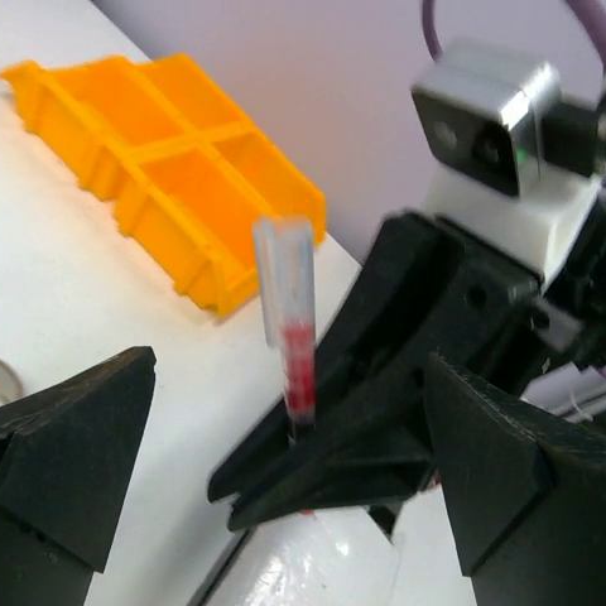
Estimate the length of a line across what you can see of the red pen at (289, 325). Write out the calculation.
Physical span ≈ 1.4 cm
Opposite edges: (266, 326), (315, 325)
Apparent span = √((315 − 266)² + (326 − 325)²) = 49 px
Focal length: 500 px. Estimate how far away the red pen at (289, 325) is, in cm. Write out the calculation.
Depth = focal length × physical span ÷ apparent span = 500 × 1.4 ÷ 49 = 14.3 cm
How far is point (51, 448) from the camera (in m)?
0.09
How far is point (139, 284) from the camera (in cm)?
51.1
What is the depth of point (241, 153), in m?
0.67
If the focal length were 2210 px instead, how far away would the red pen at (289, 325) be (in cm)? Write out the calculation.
Depth = focal length × physical span ÷ apparent span = 2210 × 1.4 ÷ 49 = 63.1 cm
